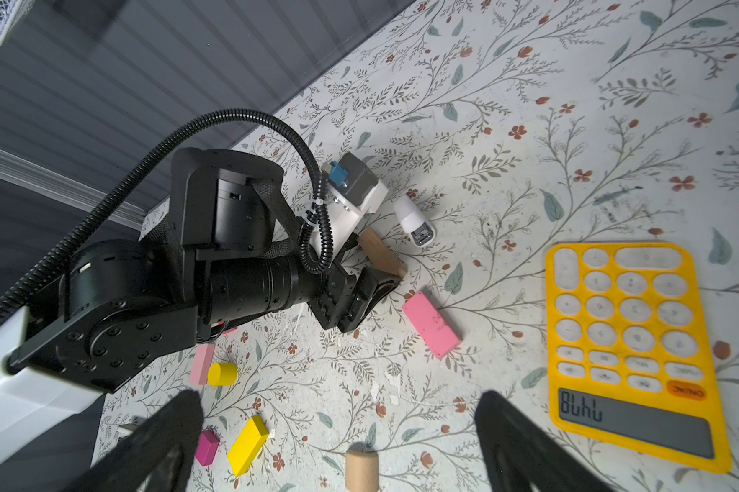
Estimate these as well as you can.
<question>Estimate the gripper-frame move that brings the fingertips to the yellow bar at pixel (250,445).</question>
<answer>It's 11.1cm left, 28.7cm down and 15.2cm forward.</answer>
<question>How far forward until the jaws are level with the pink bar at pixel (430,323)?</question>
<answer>Approx. 15.8cm.</answer>
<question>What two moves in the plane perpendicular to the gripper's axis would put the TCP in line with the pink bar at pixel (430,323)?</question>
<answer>It's 9.4cm right and 10.7cm down in the gripper's frame.</answer>
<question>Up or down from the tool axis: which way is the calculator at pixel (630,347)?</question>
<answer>It's down.</answer>
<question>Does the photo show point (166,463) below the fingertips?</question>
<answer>Yes.</answer>
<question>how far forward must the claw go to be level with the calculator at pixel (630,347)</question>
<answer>Approx. 8.5cm.</answer>
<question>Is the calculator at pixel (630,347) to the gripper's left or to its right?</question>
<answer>Right, as far as I can tell.</answer>
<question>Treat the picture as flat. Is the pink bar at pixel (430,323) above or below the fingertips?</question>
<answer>The pink bar at pixel (430,323) appears above the fingertips in the picture.</answer>
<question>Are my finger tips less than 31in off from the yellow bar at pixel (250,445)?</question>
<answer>Yes</answer>
